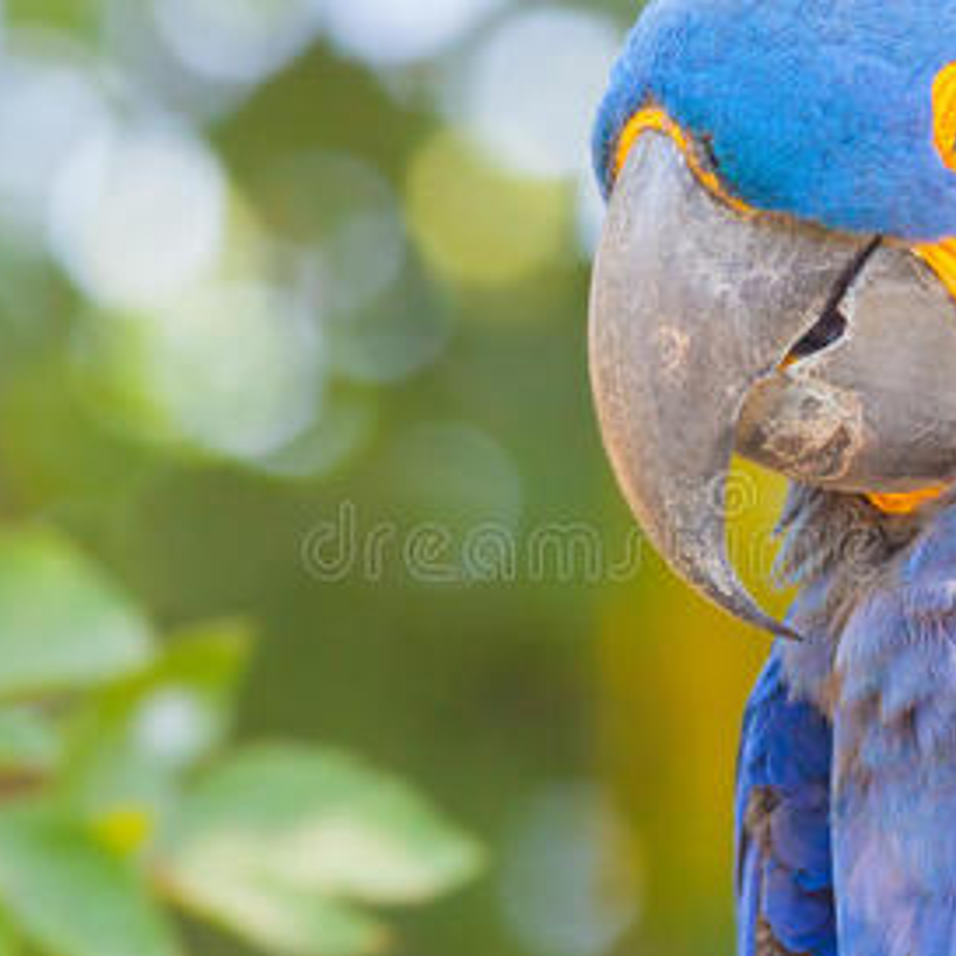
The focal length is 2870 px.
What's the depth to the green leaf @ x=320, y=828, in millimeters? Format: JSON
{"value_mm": 962}

